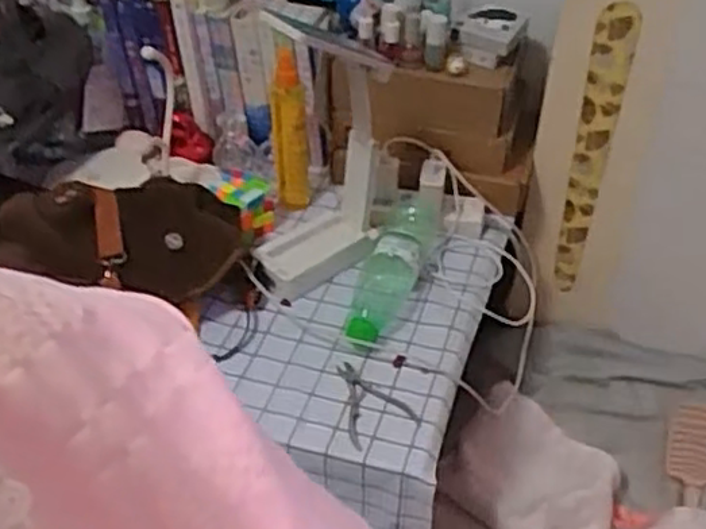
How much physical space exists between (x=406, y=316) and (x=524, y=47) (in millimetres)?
378

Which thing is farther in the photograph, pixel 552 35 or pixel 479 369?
pixel 479 369

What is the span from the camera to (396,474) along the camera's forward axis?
82.4 cm

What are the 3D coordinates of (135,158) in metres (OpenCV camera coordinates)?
(-0.293, -0.143, 1.174)

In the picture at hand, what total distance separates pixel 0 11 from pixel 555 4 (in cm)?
75.0

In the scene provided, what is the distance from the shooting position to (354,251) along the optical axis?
1.010 metres

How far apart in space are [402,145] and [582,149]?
0.232m

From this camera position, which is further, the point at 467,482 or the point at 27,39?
the point at 27,39

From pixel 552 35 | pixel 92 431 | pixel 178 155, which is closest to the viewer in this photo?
pixel 92 431

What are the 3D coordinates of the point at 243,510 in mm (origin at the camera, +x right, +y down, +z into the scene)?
(-31, 71, 248)

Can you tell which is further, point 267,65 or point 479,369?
point 479,369

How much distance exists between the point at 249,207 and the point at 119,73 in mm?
298

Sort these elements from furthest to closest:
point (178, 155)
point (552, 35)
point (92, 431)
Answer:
point (178, 155) → point (552, 35) → point (92, 431)

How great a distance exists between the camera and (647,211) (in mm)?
1212

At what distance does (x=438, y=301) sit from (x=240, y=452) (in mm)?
746

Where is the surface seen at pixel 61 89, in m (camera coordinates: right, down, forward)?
(-0.353, -0.212, 1.059)

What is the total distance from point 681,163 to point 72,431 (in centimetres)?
106.1

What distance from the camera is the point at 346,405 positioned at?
0.878 metres

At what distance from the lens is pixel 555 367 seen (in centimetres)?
119.2

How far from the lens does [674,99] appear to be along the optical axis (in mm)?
1066

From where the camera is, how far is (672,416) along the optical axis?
1112 mm

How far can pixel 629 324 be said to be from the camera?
1.363 m

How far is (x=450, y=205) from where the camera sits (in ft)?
3.496
